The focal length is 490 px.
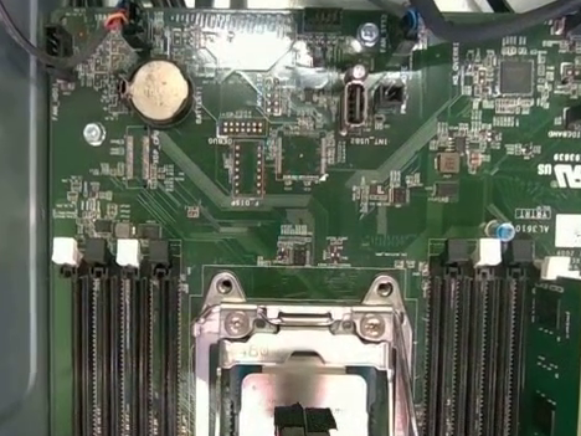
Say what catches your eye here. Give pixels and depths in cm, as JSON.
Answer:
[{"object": "cpu", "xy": [258, 401], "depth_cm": 16.6}, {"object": "green motherboard", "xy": [287, 204], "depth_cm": 17.5}]

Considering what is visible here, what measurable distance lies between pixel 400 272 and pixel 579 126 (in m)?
0.082

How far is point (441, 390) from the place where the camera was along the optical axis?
0.570ft

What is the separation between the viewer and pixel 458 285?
0.569 feet

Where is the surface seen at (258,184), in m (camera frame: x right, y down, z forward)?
(-0.011, -0.012, 0.175)

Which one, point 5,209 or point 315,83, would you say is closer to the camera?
point 5,209

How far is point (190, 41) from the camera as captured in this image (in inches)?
6.85

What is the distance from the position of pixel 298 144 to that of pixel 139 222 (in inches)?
2.48

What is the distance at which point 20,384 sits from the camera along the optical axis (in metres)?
0.158

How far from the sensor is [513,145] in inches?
6.96

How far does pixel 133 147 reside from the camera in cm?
17.3

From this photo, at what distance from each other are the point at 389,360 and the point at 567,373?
55 mm

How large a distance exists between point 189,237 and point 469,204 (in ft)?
0.329

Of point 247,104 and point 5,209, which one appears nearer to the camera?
point 5,209

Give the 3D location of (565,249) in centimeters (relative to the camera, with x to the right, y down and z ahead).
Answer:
(9.8, 1.1, 17.7)

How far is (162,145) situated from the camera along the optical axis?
17.4 centimetres

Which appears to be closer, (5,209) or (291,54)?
(5,209)

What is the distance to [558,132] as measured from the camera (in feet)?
0.581
